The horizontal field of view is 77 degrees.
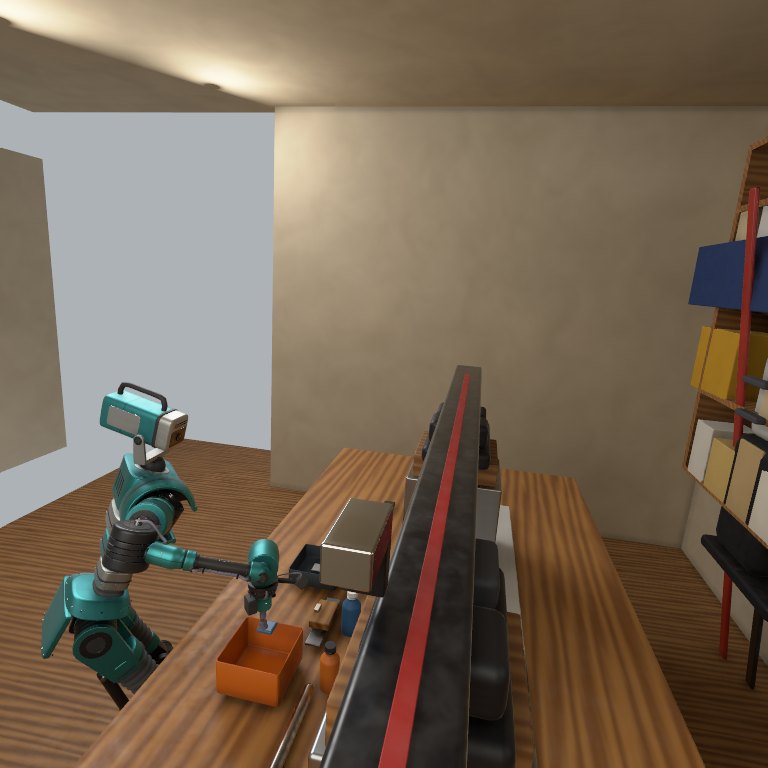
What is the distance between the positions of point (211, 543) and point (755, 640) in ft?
9.99

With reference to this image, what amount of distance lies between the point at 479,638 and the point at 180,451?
15.320 feet

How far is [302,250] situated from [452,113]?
4.624 ft

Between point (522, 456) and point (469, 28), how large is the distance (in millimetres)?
2681

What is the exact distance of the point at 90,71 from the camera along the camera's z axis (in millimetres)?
3052

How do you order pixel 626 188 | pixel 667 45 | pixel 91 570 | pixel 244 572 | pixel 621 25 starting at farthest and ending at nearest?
pixel 626 188 > pixel 91 570 > pixel 667 45 > pixel 621 25 > pixel 244 572

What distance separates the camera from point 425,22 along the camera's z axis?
2.21 metres

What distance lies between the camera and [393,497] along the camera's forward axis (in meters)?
2.25

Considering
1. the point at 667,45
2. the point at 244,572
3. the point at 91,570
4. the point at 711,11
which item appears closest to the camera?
the point at 244,572

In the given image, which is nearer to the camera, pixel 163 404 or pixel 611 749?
pixel 611 749

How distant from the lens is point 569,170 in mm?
3193

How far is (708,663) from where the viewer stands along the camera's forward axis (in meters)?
2.45

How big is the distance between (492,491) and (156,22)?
8.857 ft

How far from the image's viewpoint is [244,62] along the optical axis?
2770 mm

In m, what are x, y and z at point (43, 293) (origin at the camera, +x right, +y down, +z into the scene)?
(-3.016, -0.802, 4.286)

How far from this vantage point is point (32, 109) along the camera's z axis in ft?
12.92

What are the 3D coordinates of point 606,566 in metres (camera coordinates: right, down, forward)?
(0.827, 0.679, 1.800)

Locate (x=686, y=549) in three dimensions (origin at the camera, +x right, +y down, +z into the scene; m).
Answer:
(2.163, 1.184, 3.461)

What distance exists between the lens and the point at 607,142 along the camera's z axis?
3.12m

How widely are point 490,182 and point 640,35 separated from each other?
120.4cm

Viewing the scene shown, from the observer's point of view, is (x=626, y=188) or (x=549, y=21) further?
(x=626, y=188)

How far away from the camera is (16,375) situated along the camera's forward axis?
4115 mm

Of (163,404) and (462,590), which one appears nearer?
(462,590)
